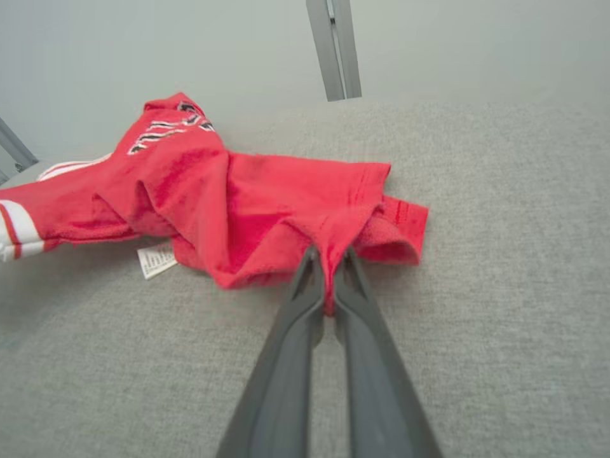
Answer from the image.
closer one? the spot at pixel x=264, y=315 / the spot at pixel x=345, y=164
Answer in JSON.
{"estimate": "spot at pixel x=264, y=315"}

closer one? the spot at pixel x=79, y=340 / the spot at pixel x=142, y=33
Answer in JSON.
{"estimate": "spot at pixel x=79, y=340"}

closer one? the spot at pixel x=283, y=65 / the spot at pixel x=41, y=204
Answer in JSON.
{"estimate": "spot at pixel x=41, y=204"}

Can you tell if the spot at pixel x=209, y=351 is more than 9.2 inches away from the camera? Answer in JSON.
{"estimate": false}

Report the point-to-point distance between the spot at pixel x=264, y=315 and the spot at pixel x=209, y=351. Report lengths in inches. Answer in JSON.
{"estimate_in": 1.3}

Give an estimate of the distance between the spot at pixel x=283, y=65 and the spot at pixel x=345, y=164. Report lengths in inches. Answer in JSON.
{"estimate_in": 20.7}

